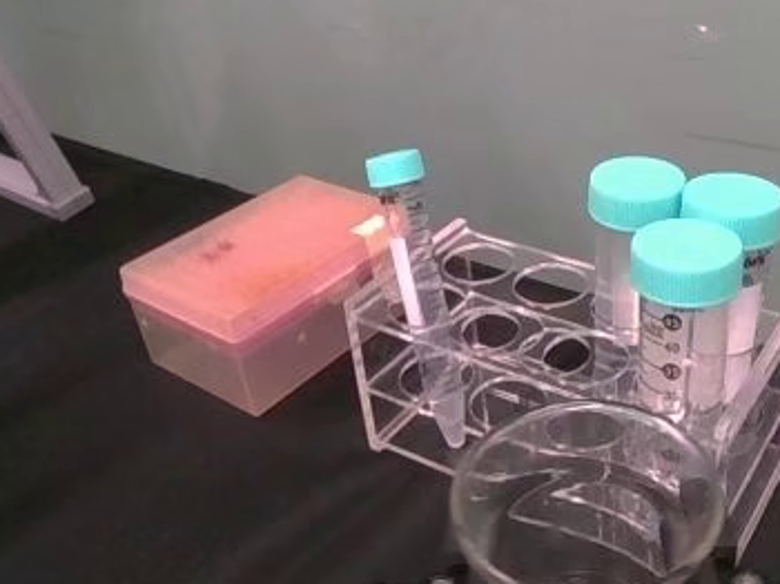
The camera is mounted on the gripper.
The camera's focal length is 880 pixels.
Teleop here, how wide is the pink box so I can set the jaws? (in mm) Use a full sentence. Width-wise, the pink box comes in at 119 millimeters.
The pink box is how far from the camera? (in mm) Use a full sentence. The distance from the camera to the pink box comes out to 384 millimeters.
